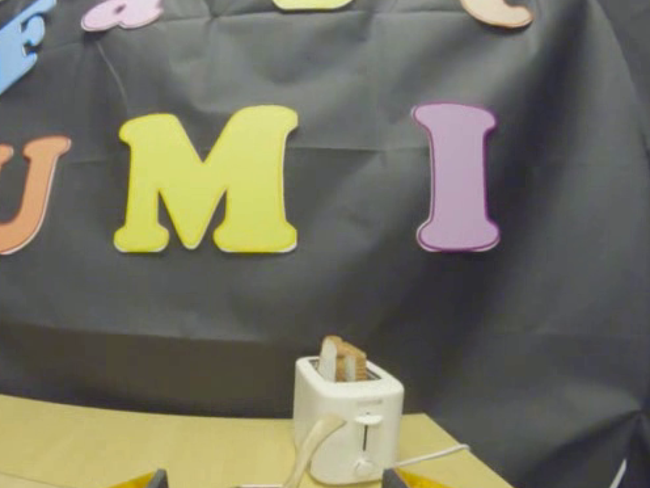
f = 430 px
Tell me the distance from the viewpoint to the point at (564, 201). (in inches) Maybe 29.2 inches.
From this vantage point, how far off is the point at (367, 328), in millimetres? The depth is 764 millimetres.
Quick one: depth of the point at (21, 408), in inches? About 26.7 inches.
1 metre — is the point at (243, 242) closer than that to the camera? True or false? True
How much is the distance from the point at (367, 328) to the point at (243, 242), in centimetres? Estimated: 28.7 centimetres.
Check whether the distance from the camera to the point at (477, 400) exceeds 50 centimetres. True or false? True
